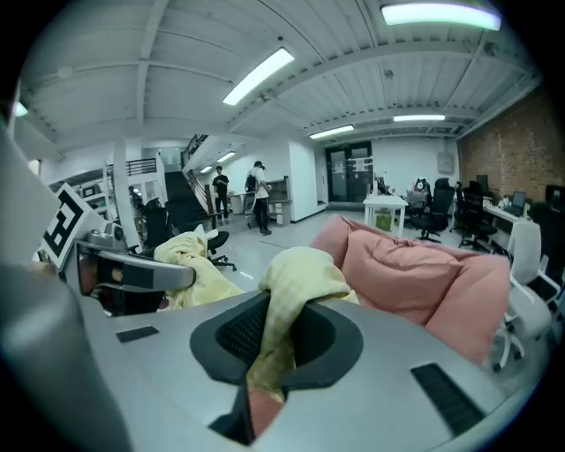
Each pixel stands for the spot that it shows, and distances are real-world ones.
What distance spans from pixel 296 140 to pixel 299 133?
0.39 meters

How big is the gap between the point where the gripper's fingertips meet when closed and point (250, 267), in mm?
1845

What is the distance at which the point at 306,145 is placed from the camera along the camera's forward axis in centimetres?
398.4

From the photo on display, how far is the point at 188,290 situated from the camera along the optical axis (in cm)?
12.1

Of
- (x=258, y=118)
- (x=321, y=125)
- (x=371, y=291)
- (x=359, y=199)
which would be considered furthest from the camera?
(x=359, y=199)

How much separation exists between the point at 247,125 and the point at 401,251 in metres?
4.12

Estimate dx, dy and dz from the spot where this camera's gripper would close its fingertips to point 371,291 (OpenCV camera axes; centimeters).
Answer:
(29.0, 16.3, 24.3)

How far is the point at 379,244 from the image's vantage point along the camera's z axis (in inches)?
14.89

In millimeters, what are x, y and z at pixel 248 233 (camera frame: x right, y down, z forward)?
(-826, 247, 3243)

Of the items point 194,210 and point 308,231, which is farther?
point 308,231

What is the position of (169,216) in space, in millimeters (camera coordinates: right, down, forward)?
(-1365, -83, 1351)

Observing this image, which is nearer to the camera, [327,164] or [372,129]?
[372,129]

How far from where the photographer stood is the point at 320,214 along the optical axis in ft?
15.53

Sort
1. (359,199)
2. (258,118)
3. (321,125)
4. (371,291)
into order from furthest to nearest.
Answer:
(359,199)
(321,125)
(258,118)
(371,291)

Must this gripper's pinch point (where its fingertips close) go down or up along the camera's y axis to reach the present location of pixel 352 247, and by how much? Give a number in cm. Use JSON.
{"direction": "down", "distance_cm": 3.5}

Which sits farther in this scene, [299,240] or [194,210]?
[299,240]

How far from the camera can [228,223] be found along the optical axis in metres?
4.08

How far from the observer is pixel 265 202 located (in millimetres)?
2968

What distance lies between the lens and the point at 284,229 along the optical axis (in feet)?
10.85

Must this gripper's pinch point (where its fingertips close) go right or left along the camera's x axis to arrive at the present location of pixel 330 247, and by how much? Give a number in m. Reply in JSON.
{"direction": "right", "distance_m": 0.199}

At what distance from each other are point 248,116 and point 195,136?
4400mm

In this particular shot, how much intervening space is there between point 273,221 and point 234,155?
324.2 centimetres

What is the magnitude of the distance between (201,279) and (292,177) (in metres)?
3.66

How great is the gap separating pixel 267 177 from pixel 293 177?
35.16 inches

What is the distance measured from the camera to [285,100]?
2.18 m

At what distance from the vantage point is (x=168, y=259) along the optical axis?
130 mm

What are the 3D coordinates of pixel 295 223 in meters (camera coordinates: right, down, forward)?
(0.380, 0.007, 3.760)
